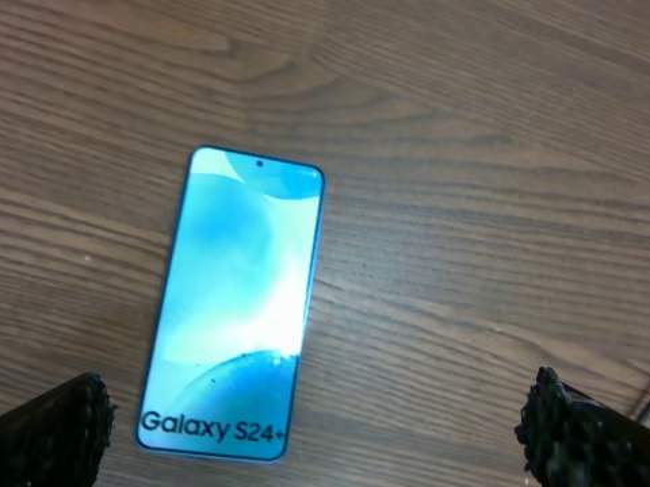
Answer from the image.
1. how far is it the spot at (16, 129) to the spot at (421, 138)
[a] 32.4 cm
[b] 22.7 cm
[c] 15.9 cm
b
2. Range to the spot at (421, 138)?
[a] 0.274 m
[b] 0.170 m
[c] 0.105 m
a
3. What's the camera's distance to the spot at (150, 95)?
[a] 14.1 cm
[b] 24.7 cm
b
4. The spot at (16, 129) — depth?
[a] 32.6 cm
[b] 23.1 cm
b
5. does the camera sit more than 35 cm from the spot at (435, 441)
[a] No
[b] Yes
a
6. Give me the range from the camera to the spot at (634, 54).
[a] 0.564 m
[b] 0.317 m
b
